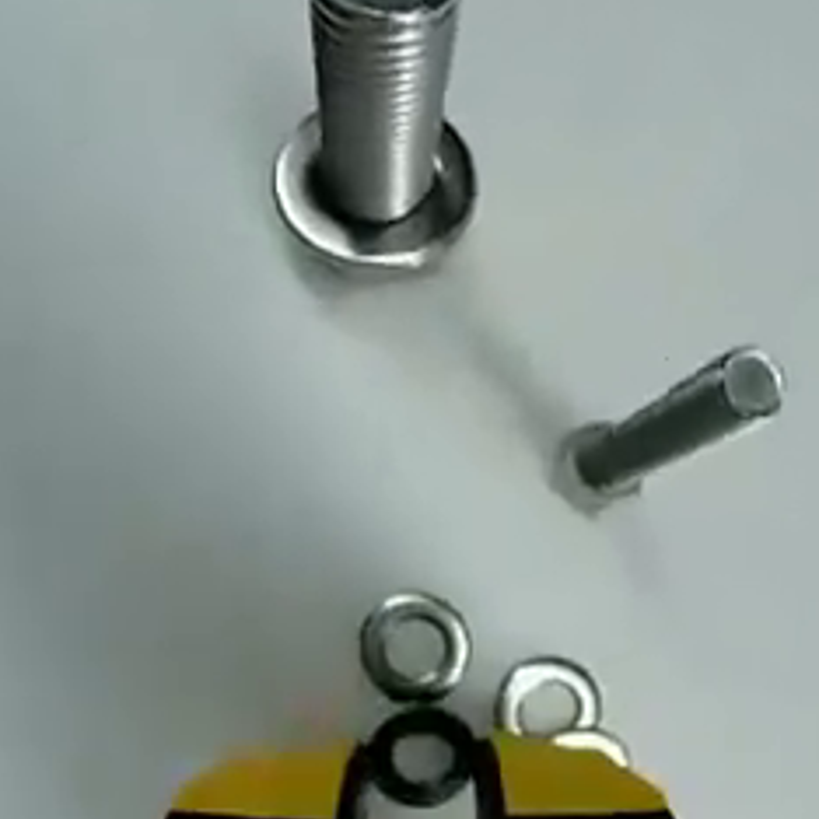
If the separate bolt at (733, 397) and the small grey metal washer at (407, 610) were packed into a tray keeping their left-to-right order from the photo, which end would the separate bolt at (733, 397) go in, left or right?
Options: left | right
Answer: right
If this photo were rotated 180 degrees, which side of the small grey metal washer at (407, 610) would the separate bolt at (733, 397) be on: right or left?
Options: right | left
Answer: left
